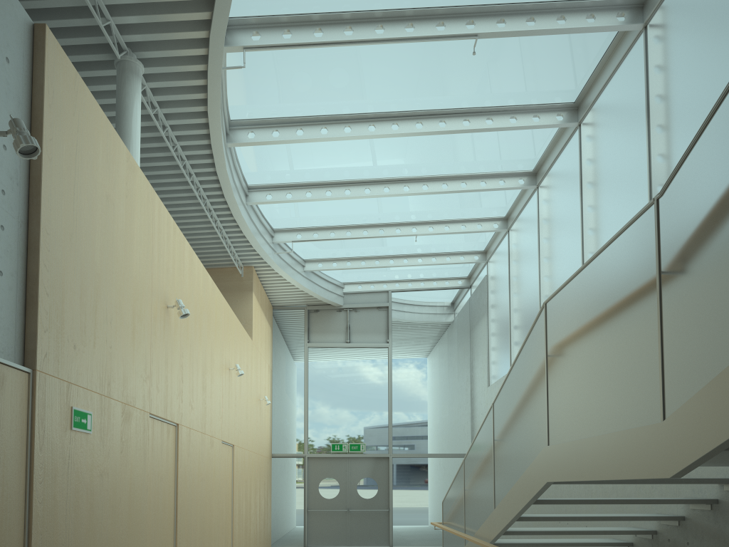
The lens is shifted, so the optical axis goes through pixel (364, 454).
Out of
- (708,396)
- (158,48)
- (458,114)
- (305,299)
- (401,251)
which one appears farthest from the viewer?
(305,299)

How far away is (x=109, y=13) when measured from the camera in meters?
5.01

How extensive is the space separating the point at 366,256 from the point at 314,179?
3596mm

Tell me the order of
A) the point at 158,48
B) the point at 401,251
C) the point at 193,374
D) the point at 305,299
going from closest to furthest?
1. the point at 158,48
2. the point at 193,374
3. the point at 401,251
4. the point at 305,299

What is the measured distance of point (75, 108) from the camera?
13.0 feet

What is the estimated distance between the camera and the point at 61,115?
3.76 m

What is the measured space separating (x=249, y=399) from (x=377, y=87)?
5573 mm

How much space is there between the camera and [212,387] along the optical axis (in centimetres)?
795

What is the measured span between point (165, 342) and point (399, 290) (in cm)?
940

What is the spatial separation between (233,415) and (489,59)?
575cm

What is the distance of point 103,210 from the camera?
14.5 ft

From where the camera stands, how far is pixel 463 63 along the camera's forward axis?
6.70m

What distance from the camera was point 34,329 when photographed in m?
3.47

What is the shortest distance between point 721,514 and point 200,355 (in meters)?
5.67

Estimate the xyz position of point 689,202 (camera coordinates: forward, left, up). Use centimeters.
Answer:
(243, -131, 101)

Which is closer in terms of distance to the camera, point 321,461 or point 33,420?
point 33,420

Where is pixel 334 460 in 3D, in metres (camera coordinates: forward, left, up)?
(14.24, 0.70, -0.14)

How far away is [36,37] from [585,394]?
3842 mm

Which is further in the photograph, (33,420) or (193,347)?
(193,347)

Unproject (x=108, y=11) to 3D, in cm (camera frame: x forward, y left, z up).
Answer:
(501, 212, 367)

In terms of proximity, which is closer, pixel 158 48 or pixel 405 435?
pixel 158 48

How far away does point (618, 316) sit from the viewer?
10.1 feet

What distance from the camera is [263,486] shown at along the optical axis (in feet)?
41.9
